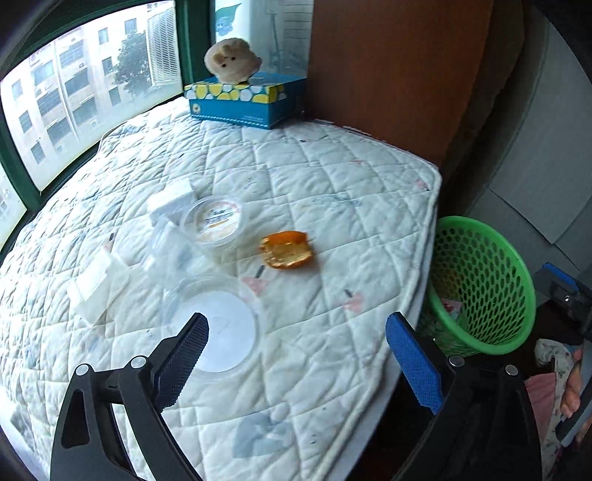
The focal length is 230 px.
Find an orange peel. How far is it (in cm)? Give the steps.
Location: (287, 250)
Edge pixels: (262, 256), (310, 244)
Apparent size = sqrt((310 - 262)^2 + (256 - 244)^2) = 49 px
True size ≈ 4.7 cm
Distance from the camera = focal length * true size / apparent size = 230 * 4.7 / 49 = 22.1 cm
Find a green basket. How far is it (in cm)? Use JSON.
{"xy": [481, 281], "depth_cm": 38.3}
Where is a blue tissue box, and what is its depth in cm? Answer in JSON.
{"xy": [244, 100], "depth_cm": 33.2}
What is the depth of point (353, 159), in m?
0.328
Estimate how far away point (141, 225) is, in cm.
24.3
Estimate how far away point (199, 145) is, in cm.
34.9
